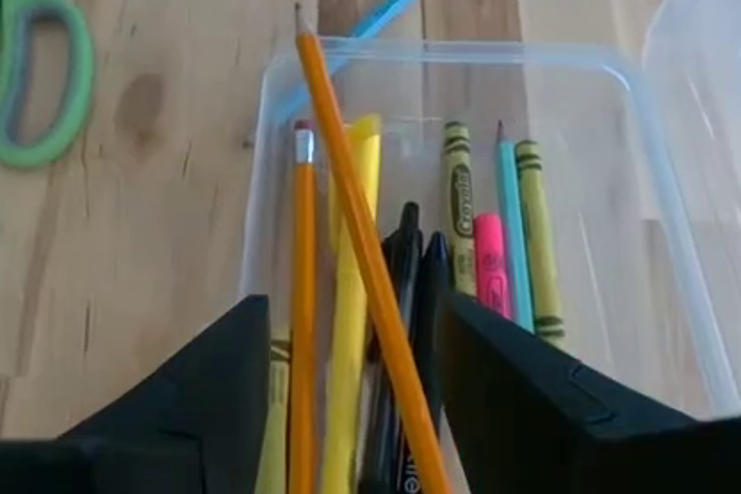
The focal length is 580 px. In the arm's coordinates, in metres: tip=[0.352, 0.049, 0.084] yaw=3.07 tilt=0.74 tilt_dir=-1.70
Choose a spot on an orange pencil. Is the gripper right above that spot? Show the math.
Orange pencil: pixel (303, 430)
Where the gripper would land: (317, 368)
Gap right in the picture ~ -0.005 m
Gap up in the picture ~ -0.018 m
Picture right, in the arm's axes = (cos(yaw), sin(yaw)) = (cos(3.07), sin(3.07)) = (-0.997, 0.072)
Picture up, in the arm's axes = (-sin(yaw), cos(yaw)) = (-0.072, -0.997)
Move = gap right * picture right + gap up * picture up = -0.005 * (-0.997, 0.072) + (-0.018) * (-0.072, -0.997) = (0.006, 0.018) m
Goal = tip + move = (0.352, 0.049) + (0.006, 0.018) = (0.358, 0.067) m
Length of the move = sqrt(0.006**2 + 0.018**2) = 0.019 m
Lined up (within 0.02 m)? 0.019 < 0.02, so yes
